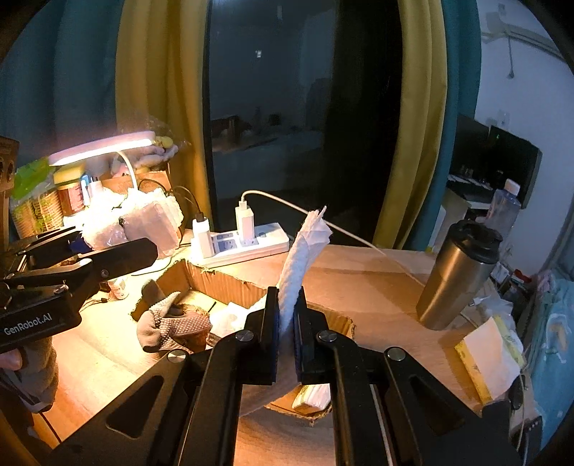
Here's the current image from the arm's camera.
[INFO] camera range to point (176, 107): 412 millimetres
[INFO] foreground pick, the box located at (230, 283) vs the glove located at (172, 323): the glove
[INFO] point-to-point distance the steel tumbler located at (459, 276)–the box located at (230, 283): 307 millimetres
[INFO] farther of the paper towel located at (305, 251) and the steel tumbler located at (459, 276): the steel tumbler
[INFO] foreground pick, point (175, 316) vs point (371, 53): point (175, 316)
[INFO] point (243, 55) behind point (151, 312) (depth): 317 millimetres
[INFO] front-most of point (377, 301), point (277, 61): point (377, 301)
